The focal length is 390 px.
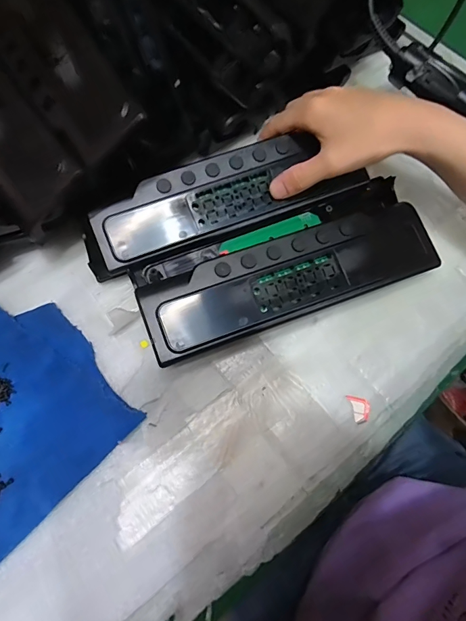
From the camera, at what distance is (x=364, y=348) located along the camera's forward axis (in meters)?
0.32

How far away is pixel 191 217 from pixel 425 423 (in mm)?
396

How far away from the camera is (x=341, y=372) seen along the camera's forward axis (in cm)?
31.5

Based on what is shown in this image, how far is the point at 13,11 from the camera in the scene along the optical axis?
0.31 m

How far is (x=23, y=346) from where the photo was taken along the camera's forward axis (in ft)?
1.00

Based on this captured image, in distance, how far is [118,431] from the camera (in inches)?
11.38

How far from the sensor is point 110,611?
25.1 cm

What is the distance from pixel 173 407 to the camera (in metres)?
0.30

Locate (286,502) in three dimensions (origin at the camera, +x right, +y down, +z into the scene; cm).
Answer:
(3.9, 14.0, 28.0)

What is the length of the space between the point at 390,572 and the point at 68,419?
0.31 metres

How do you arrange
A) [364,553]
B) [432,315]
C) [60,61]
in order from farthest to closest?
[364,553]
[432,315]
[60,61]

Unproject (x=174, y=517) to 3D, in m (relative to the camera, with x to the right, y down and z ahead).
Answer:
(-0.042, 0.147, 0.272)

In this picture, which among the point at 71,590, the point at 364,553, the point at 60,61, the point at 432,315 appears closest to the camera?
the point at 71,590

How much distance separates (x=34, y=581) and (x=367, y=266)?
0.33 metres

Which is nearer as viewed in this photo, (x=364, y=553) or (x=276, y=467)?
(x=276, y=467)

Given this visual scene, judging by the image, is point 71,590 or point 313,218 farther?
point 313,218

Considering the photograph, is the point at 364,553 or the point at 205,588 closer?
the point at 205,588

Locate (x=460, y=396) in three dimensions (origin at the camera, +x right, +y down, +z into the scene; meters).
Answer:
(0.535, 0.203, 0.901)

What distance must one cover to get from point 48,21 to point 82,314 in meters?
0.23

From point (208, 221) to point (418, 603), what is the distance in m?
0.34

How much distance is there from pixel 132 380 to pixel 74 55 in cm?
24.7

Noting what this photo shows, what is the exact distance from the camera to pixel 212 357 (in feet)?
1.05

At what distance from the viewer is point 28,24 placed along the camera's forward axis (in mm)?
305
